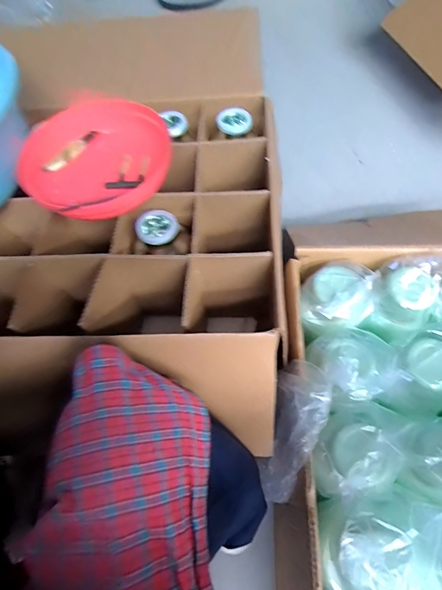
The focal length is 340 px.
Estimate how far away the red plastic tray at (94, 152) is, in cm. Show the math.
Opposite edges: (17, 162), (171, 161)
True size: about 23.2 cm
Size in the image = sqrt((171 - 17)^2 + (162 - 161)^2) = 154 px
Depth = focal length * true size / size in the image = 340 * 23.2 / 154 = 51.2 cm
